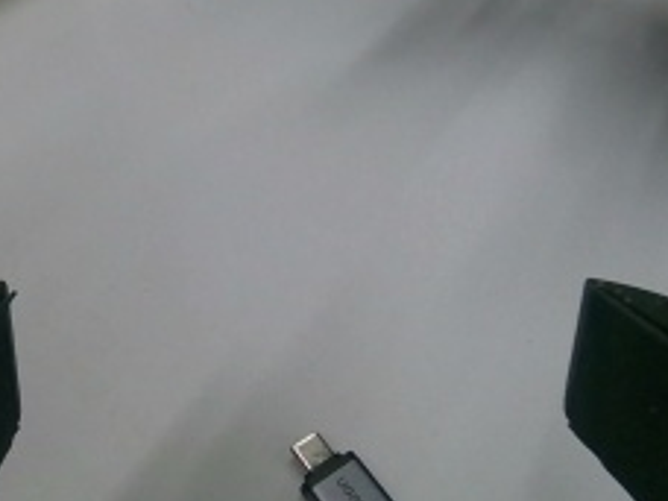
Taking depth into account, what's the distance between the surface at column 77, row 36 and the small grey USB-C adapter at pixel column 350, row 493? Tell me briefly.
~19.6 centimetres
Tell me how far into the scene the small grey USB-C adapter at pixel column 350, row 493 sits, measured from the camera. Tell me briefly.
The depth is 13.9 centimetres.
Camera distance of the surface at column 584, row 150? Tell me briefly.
I'd say 23.7 centimetres.
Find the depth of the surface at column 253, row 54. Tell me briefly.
24.5 centimetres or so.
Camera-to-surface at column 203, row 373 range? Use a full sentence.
The camera is 15.6 centimetres from the surface at column 203, row 373.
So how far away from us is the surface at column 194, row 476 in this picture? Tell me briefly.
It's roughly 13.9 centimetres from the lens.
